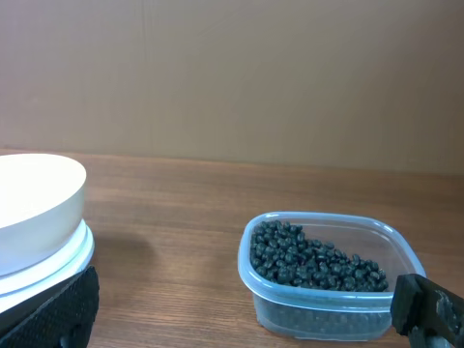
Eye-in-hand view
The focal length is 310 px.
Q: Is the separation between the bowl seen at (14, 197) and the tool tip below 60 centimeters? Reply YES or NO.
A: YES.
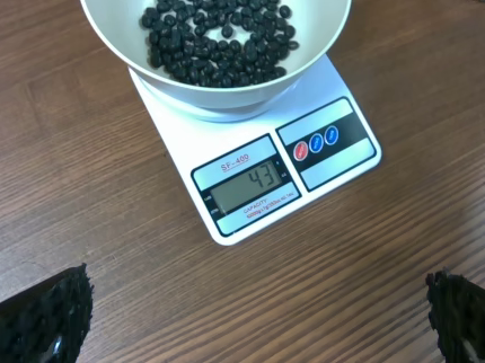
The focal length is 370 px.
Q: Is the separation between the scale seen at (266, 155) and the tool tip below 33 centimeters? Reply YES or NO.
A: YES.
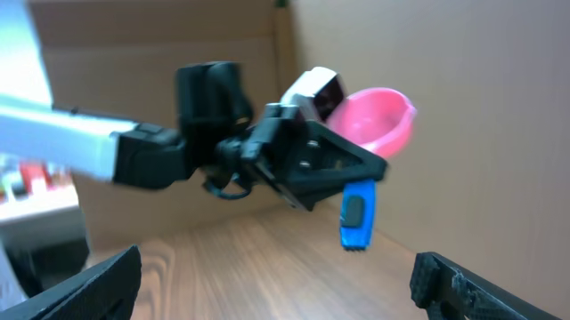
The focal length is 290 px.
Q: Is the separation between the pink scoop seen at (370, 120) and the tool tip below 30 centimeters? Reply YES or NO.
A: YES.
